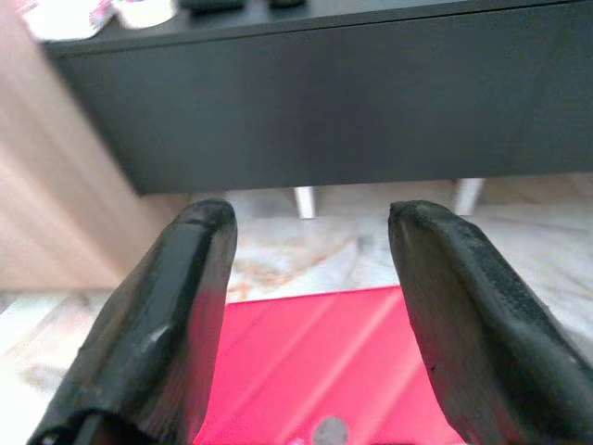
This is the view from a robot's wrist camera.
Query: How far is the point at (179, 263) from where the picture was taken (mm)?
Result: Around 64mm
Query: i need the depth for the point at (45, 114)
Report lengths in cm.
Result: Around 59cm
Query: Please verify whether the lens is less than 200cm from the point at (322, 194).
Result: Yes
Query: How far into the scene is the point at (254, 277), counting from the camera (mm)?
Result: Around 906mm
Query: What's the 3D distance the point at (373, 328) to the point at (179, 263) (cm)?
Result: Around 31cm
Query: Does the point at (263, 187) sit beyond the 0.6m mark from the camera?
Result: Yes
